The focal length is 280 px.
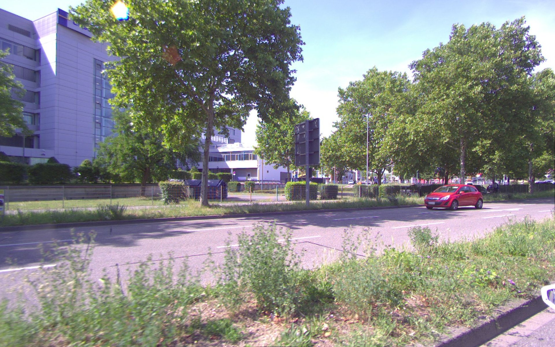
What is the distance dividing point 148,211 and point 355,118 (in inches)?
1067

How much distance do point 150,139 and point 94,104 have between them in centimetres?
3938

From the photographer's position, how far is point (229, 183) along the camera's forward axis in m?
45.4

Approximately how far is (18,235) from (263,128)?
33.2 meters

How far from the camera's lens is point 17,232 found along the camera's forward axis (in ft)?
28.0

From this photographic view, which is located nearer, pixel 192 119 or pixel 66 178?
pixel 192 119

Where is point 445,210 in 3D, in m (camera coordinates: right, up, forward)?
(8.64, -1.75, 14.85)

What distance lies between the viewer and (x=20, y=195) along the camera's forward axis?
22816 mm

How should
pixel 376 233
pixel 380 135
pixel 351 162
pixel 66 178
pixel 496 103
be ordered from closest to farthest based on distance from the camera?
pixel 376 233
pixel 496 103
pixel 66 178
pixel 380 135
pixel 351 162

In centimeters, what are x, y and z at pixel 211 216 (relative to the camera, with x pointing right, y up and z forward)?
(-301, -173, 1251)

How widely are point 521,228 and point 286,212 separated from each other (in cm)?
949

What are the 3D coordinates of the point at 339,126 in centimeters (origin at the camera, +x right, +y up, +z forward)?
(741, 586, 3544)

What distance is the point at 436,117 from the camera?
22766mm

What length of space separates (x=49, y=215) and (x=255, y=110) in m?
9.92

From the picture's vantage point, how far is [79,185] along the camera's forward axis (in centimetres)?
2693

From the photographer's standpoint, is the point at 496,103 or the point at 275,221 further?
the point at 496,103

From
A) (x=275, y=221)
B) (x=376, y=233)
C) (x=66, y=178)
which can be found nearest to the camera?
(x=376, y=233)

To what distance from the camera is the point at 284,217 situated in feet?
39.0

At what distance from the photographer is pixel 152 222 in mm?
10635

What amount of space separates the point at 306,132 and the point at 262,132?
2196 centimetres

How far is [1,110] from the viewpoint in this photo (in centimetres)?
2547

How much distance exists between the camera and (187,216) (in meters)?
12.0

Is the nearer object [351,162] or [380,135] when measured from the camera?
[380,135]
